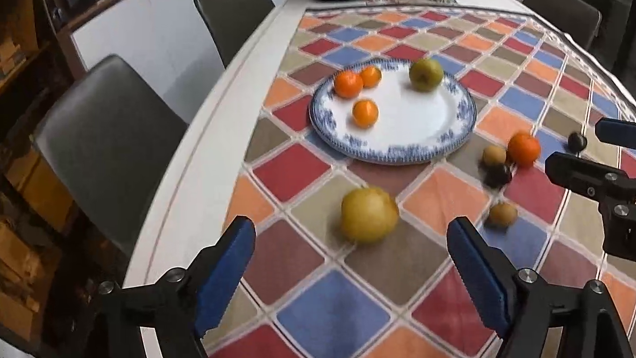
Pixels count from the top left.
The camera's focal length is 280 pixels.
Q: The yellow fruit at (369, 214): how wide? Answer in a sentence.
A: The true width of the yellow fruit at (369, 214) is 0.048 metres.
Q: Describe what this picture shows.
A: A robot gripper is over a table with a colourful diamond-patterned cloth, where several round fruits lie on and around a patterned plate, with chairs beside the table.
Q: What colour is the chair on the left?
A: Dark grey
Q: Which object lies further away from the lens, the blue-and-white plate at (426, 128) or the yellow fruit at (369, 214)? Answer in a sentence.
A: Looking at the blue-and-white plate at (426, 128) and the yellow fruit at (369, 214), the one further back is the blue-and-white plate.
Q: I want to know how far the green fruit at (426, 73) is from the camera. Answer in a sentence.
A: The green fruit at (426, 73) appears at a camera distance of 0.352 metres.
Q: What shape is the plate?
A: The plate is oval.
